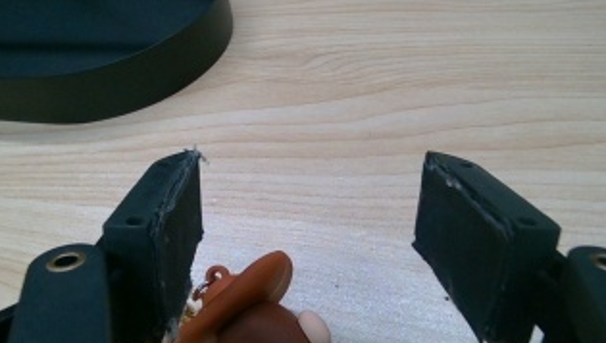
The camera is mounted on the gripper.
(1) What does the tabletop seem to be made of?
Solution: Light wood or wood-look laminate
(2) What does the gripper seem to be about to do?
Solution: Pick up the small brown object
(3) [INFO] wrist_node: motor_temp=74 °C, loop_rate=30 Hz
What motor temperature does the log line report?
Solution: 74 °C
(4) camera to the tray wall at column 110, row 89 distance pls
Solution: approximately 19.5 cm
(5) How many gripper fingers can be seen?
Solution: Two
